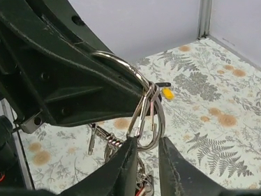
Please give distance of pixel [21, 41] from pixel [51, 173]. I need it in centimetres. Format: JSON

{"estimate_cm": 46.0}

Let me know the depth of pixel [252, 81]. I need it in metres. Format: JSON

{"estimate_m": 0.781}

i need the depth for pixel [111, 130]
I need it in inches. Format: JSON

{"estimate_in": 26.3}

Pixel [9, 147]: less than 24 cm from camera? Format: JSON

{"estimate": false}

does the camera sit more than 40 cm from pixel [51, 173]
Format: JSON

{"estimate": true}

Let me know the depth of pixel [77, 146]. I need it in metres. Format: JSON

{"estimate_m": 0.639}

